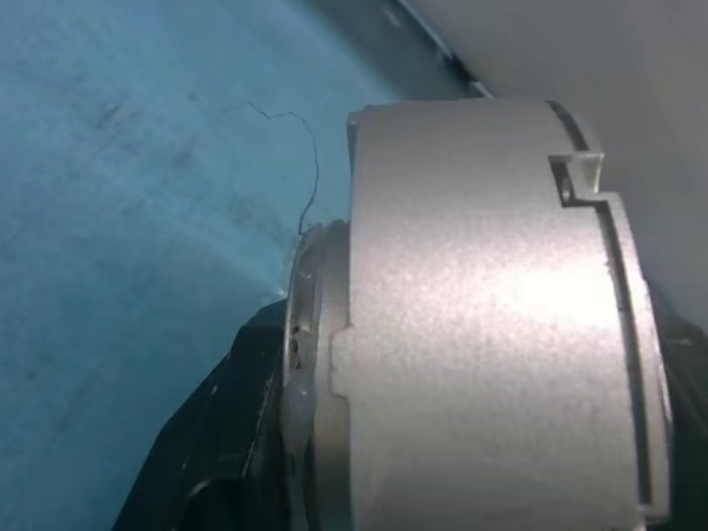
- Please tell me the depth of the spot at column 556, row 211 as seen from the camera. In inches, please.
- 2.7 in
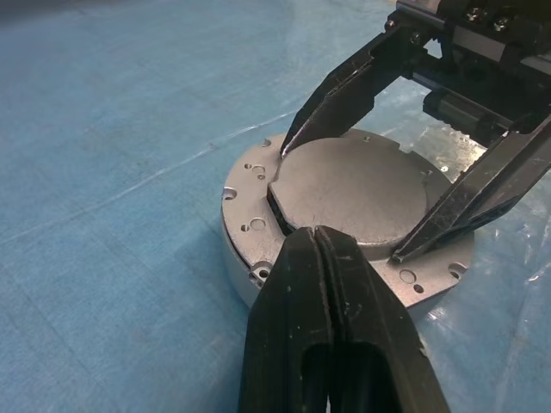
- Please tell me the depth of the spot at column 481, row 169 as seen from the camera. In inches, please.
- 4.0 in
